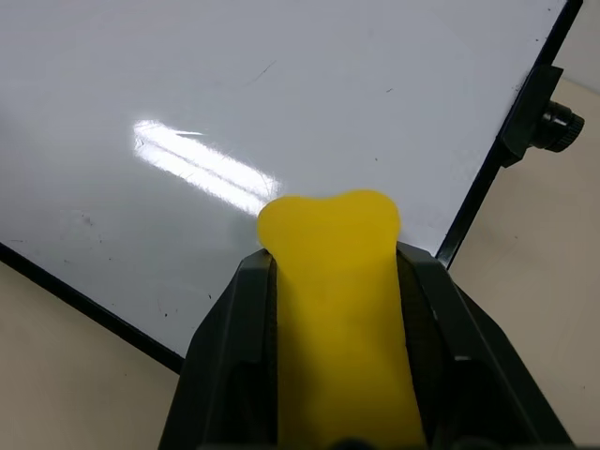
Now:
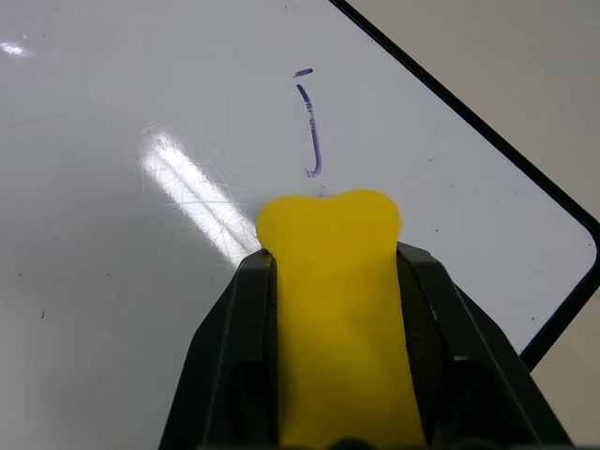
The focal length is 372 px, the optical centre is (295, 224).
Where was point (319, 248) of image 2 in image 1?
moved
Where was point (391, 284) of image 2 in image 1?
moved
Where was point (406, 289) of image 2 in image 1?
on the gripper
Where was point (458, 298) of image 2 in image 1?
on the gripper
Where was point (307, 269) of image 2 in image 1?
moved
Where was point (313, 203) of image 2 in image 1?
moved
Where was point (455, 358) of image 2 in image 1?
on the gripper
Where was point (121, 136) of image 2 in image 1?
out of view
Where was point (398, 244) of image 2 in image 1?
on the gripper
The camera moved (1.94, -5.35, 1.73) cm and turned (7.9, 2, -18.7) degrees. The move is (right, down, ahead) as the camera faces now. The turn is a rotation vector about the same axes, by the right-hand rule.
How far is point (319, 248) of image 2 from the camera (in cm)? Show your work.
In image 1: it moved, so can't triangulate
Depth ~ 9.2 cm
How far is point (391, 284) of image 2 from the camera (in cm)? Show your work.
In image 1: it moved, so can't triangulate
Depth ~ 8.8 cm
